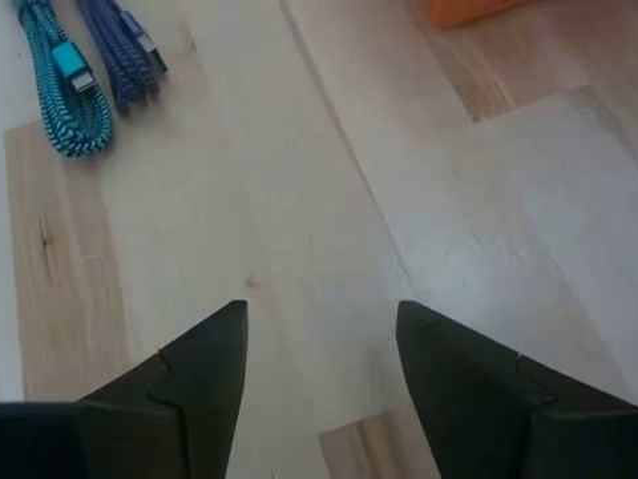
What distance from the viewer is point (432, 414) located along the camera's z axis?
89 millimetres

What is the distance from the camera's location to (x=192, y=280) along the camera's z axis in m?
0.140

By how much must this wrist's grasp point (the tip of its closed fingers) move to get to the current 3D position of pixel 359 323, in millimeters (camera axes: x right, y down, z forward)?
(11, 6, 21)

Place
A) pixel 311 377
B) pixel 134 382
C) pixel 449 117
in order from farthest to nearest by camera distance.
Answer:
pixel 449 117 > pixel 311 377 > pixel 134 382

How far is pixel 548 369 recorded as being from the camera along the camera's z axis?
73 millimetres

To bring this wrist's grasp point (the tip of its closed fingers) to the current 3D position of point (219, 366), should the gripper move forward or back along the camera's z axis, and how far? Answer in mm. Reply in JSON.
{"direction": "back", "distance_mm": 35}

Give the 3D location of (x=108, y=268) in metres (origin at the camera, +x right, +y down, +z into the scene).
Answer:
(-0.073, 0.010, 0.143)

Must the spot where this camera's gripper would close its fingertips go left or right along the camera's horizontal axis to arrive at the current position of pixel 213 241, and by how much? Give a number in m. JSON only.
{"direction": "left", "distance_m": 0.037}

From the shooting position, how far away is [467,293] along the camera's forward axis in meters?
0.132

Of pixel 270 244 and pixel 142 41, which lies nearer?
pixel 270 244

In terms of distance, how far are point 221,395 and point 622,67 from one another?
169mm

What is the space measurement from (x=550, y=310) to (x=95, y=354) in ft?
0.455

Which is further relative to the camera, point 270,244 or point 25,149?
point 25,149

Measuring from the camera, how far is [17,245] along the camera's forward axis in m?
0.149

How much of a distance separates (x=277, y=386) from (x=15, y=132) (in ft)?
0.488

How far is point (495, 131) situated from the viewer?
0.151m

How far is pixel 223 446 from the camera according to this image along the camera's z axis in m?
0.081

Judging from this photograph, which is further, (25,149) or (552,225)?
(25,149)

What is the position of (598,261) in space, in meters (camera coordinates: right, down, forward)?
(0.081, 0.006, 0.132)

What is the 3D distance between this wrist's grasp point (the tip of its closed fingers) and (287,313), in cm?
2.7

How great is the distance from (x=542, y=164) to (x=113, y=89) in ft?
0.524

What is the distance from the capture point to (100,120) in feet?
0.510

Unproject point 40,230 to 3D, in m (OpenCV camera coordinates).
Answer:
(-0.102, -0.003, 0.150)

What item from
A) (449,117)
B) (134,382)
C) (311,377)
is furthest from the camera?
(449,117)

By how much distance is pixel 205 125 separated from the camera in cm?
16.1

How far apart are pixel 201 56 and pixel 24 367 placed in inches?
5.23

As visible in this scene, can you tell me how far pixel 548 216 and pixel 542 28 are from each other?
77 millimetres
